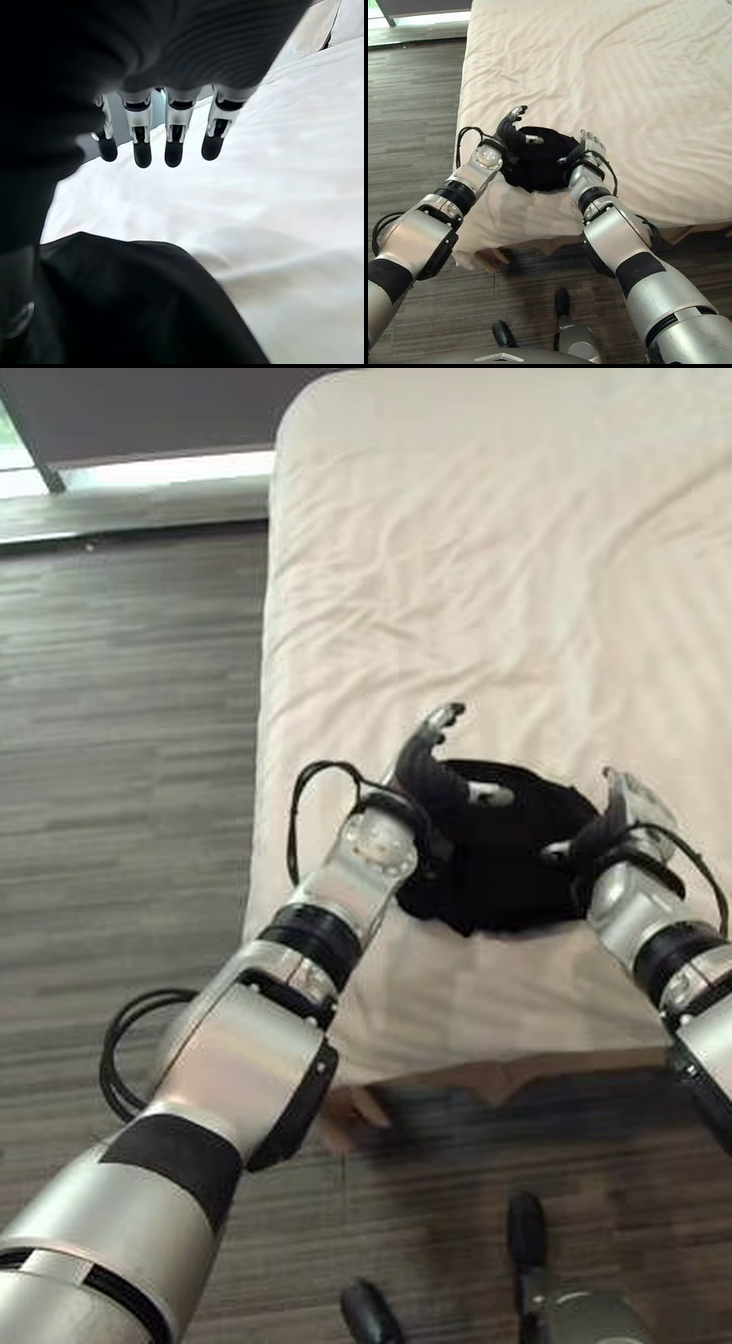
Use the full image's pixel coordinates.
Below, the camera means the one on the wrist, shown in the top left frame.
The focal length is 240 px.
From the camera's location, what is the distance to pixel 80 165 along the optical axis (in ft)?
0.220

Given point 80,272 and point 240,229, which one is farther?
point 240,229

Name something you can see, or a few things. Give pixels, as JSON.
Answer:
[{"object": "black cloth", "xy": [136, 302]}]

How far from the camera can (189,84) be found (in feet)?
0.299

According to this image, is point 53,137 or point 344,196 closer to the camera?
point 53,137

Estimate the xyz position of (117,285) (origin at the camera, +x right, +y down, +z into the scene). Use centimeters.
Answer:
(-3.3, 5.4, 11.9)

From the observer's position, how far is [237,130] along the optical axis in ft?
1.647

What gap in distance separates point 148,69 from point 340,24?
1131 mm

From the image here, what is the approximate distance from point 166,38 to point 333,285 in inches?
7.28

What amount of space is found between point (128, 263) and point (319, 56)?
86.9 cm

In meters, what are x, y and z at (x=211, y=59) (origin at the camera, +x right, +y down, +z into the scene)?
(0.009, -0.038, 0.079)

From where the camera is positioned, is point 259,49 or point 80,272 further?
point 80,272

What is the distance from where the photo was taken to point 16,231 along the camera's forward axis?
56mm

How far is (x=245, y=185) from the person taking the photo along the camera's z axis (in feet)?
1.046

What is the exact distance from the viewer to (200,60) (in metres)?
0.079

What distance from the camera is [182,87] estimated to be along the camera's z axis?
9.3 cm

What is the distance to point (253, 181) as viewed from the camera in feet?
1.054

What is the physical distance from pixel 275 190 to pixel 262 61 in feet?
0.741
